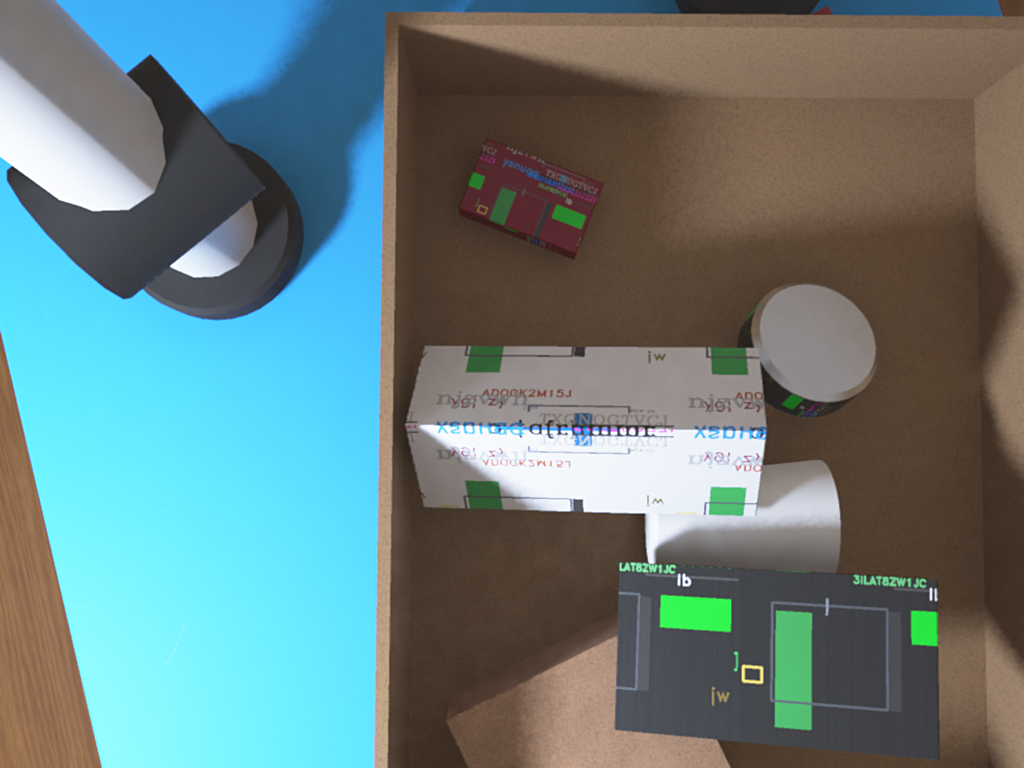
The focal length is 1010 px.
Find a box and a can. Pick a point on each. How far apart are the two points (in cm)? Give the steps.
Box: pixel (779, 658), depth ≈ 56.1 cm
Can: pixel (810, 348), depth ≈ 64.0 cm
Gap in the image plane ≈ 17.9 cm
Depth gap = 64.0 − 56.1 = 7.9 cm
Total distance = √(gap in the image plane² + depth gap²) = √(17.9² + 7.9²) = 19.6 cm
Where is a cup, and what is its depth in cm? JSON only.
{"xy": [766, 537], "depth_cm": 60.7}
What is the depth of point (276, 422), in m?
0.691
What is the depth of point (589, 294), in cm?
69.3
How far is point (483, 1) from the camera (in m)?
0.708
